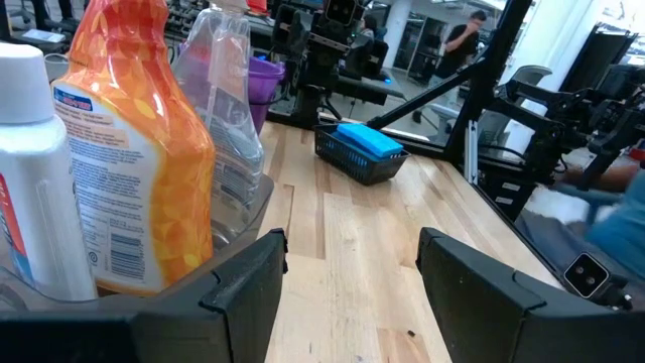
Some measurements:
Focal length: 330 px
Find the left/right offset of the black basket at pixel column 370, row 170 relative to the tips of the gripper. A rough figure will do.
Answer: Seen from the wrist camera, the black basket at pixel column 370, row 170 is offset from the fingertips by 6 cm to the right.
By how much should the gripper move forward to bring its tips level with the black basket at pixel column 370, row 170? A rough figure will do.
Answer: Only counting the approach direction, the black basket at pixel column 370, row 170 is forward of the fingertip plane by 41 cm.
